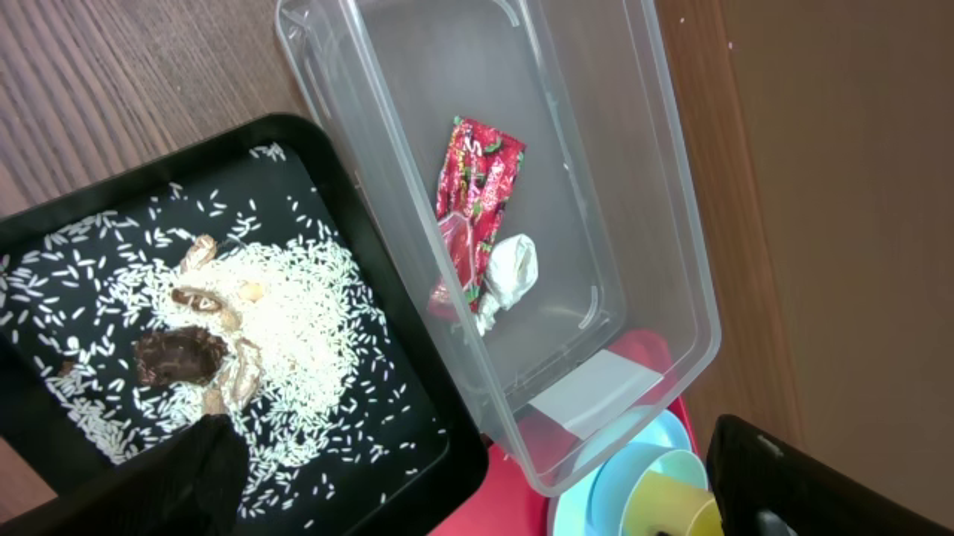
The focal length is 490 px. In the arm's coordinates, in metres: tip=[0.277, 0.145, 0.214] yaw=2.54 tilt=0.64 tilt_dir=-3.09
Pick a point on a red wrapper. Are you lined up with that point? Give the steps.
Red wrapper: at (474, 186)
Where the gripper would land, going straight down: (284, 295)
Error right in the image ≈ 0.124 m
Error up in the image ≈ 0.070 m
Image right, in the arm's axes = (cos(yaw), sin(yaw)) = (cos(2.54), sin(2.54)) = (-0.824, 0.566)
Image up, in the arm's axes = (-sin(yaw), cos(yaw)) = (-0.566, -0.824)
Move = error right · image right + error up · image up = 0.124 · (-0.824, 0.566) + 0.070 · (-0.566, -0.824) = (-0.142, 0.013) m
Goal = tip + move = (0.277, 0.145) + (-0.142, 0.013) = (0.135, 0.158) m
Distance to move = √((-0.142)² + 0.013²) = 0.143 m
Lined up (within 0.02 m)? 0.143 ≥ 0.02, so no
